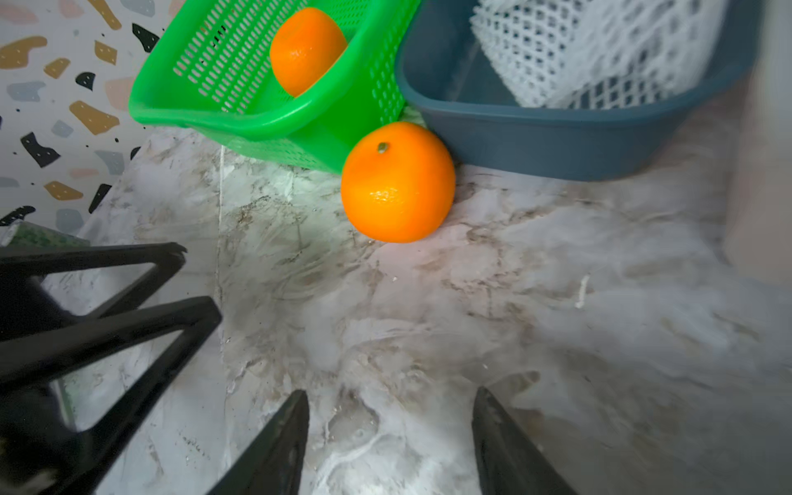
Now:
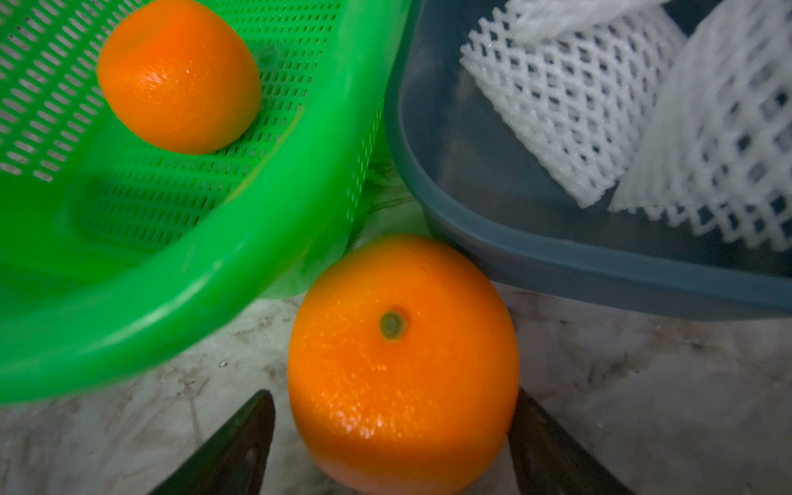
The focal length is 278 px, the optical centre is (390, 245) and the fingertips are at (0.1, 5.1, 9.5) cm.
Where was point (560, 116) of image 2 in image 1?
[518, 57]
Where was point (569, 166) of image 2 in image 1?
[523, 91]
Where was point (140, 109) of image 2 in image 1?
[287, 71]
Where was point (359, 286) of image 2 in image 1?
[374, 140]
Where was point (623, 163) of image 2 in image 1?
[556, 86]
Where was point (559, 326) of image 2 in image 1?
[500, 191]
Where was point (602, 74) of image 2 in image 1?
[549, 27]
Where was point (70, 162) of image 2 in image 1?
[251, 106]
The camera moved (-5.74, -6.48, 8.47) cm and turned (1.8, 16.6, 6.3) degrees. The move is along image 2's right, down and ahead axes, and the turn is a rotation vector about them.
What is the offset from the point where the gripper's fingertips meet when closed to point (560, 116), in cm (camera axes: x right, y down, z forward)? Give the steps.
Match in image 1: (518, 57)
Lens distortion: small
With the camera's turn undone = (518, 57) rotated by (-1.8, -16.6, -6.3) degrees = (410, 75)
Shift in x = 410 - 560 = -150 px
Pixels from centre = 410 - 390 = 20 px
Depth = (focal length · move right - pixels from centre · move ahead) / shift = (278 · (-5.74) - 20 · 8.47) / (-150) = (-1595.72 - 169.4) / (-150) = -1765.12 / (-150) = 11.8 cm
Right of the camera ≈ 7.2 cm
Down from the camera ≈ -5.1 cm
From the fingertips = (right, down, depth) - fingertips = (7.2, -5.1, 11.8) - (0.1, 5.1, 9.5) = (7.1, -10.2, 2.3) cm
Would the fingertips close on that exact spot? no
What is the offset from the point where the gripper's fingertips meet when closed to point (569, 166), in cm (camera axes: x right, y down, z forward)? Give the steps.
Match in image 1: (523, 91)
Lens distortion: small
With the camera's turn undone = (523, 91) rotated by (-1.8, -16.6, -6.3) degrees = (418, 106)
Shift in x = 418 - 569 = -151 px
Pixels from centre = 418 - 390 = 28 px
Depth = (focal length · move right - pixels from centre · move ahead) / shift = (278 · (-5.74) - 28 · 8.47) / (-151) = (-1595.72 - 237.16) / (-151) = -1832.88 / (-151) = 12.1 cm
Right of the camera ≈ 7.8 cm
Down from the camera ≈ -3.2 cm
From the fingertips = (right, down, depth) - fingertips = (7.8, -3.2, 12.1) - (0.1, 5.1, 9.5) = (7.7, -8.3, 2.6) cm
Would the fingertips close on that exact spot? no
